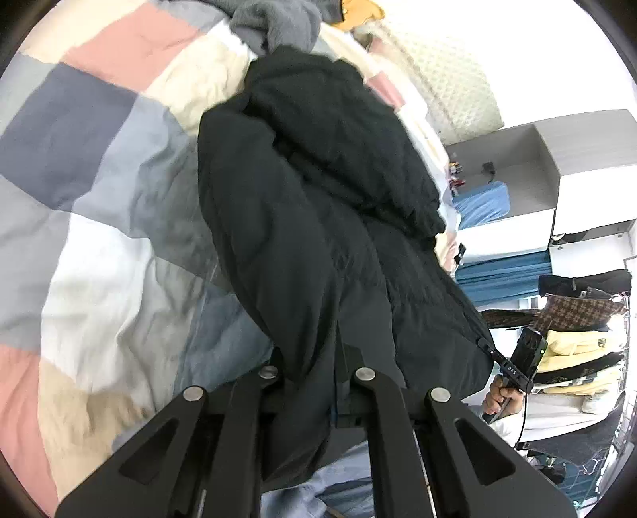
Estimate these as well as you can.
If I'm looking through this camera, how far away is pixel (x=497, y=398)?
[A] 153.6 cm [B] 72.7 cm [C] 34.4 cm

C

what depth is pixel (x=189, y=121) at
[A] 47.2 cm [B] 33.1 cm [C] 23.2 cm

C

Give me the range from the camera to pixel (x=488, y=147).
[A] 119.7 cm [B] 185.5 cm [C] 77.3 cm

A

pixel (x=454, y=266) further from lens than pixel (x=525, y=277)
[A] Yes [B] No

B

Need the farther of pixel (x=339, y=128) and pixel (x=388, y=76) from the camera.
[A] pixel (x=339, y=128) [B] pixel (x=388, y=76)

B

